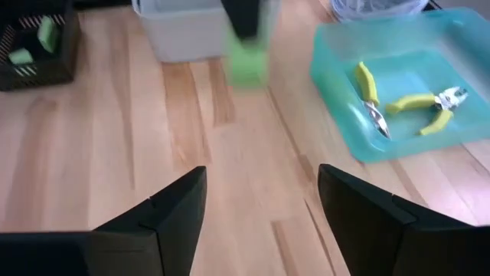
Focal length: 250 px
Q1. Mirror this picture across its horizontal midline: is the teal tray @ column 423, row 50 now left or right of centre?
A1. Right.

Q2. Turned upside down by a half turn, would the image show the green block @ column 48, row 31 in its left half?
A2. No.

Q3. If the camera panned right, would the green block @ column 48, row 31's distance from the centre of the view grow?
A3. Yes.

Q4. Say the teal tray @ column 423, row 50 is blown rightward. Does it drift toward the edge or the middle of the image?
A4. The edge.

